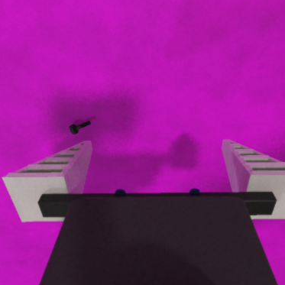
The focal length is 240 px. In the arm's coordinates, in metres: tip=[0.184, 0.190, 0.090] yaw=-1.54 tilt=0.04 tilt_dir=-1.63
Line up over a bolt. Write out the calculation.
Bolt: at (76, 128)
Spot straight below the gripper: (153, 99)
Error right in the picture ≈ -0.073 m
Error up in the picture ≈ -0.026 m
Picture right, in the arm's axes = (cos(yaw), sin(yaw)) = (cos(-1.54), sin(-1.54)) = (0.031, -1.000)
Picture up, in the arm's axes = (-sin(yaw), cos(yaw)) = (1.000, 0.031)
Move = error right × picture right + error up × picture up = -0.073 × (0.031, -1.000) + (-0.026) × (1.000, 0.031) = (-0.028, 0.072) m
Target = tip + move = (0.184, 0.190) + (-0.028, 0.072) = (0.156, 0.262) m
Distance to move = √((-0.028)² + 0.072²) = 0.077 m
Lined up before the move (within 0.02 m)? 0.077 ≥ 0.02, so no
